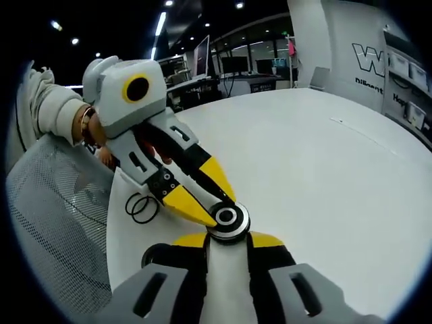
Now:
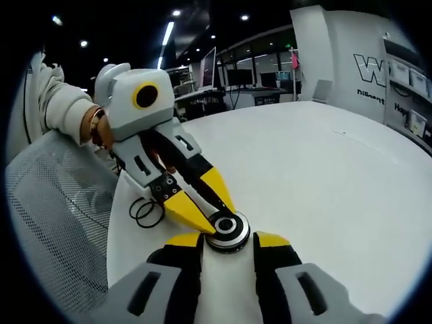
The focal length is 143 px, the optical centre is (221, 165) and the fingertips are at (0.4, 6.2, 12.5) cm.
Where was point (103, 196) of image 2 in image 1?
[100, 193]
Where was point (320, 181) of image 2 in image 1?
[316, 171]
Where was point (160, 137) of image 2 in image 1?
[154, 129]
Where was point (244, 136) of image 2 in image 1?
[239, 125]
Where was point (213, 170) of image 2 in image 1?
[212, 160]
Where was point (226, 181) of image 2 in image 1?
[225, 170]
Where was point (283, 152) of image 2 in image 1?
[278, 141]
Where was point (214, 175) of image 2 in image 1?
[213, 164]
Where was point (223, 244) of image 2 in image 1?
[224, 236]
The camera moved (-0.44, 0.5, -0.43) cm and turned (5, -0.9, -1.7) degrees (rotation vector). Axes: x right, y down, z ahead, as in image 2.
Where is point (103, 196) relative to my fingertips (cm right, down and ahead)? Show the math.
Same point in image 1: (100, 193)
Lens distortion: too large to triangulate
Estimated depth ~ 20.6 cm
Right of the camera ~ -23.4 cm
Down from the camera ~ 6.0 cm
From the fingertips = (right, down, depth) - fingertips = (-23.4, 6.0, 20.6) - (0.4, 6.2, 12.5) = (-23.8, -0.2, 8.1) cm
Would the fingertips close on that exact spot? no
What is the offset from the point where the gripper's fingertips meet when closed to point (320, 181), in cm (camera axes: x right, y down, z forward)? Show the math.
Same point in image 1: (316, 171)
Lens distortion: too large to triangulate
Estimated depth ~ 17.3 cm
Right of the camera ~ 14.4 cm
Down from the camera ~ 2.3 cm
From the fingertips = (right, down, depth) - fingertips = (14.4, 2.3, 17.3) - (0.4, 6.2, 12.5) = (14.0, -3.9, 4.8) cm
Would the fingertips close on that exact spot? no
